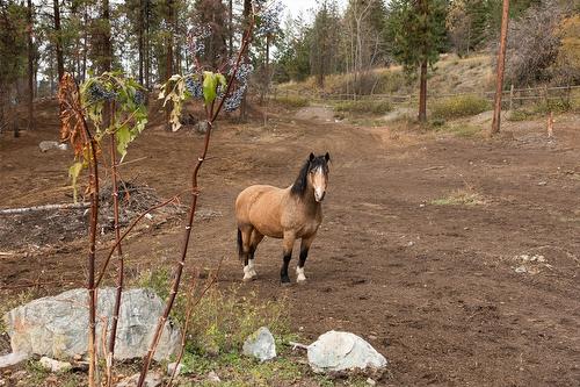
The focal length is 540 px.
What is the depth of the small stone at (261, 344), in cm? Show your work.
Opposite edges: (261, 326), (261, 361)
Physical size ~ 31.0 cm
Size in the image = 361 - 326 = 35 px
Distance from the camera = focal length * physical size / size in the image = 540 * 31.0 / 35 = 478.3 cm
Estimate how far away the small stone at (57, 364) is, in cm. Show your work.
Opposite edges: (38, 360), (71, 368)
Physical size ~ 26.7 cm
Size in the image = sqrt((71 - 38)**2 + (368 - 360)**2) = 34 px
Distance from the camera = focal length * physical size / size in the image = 540 * 26.7 / 34 = 424.1 cm
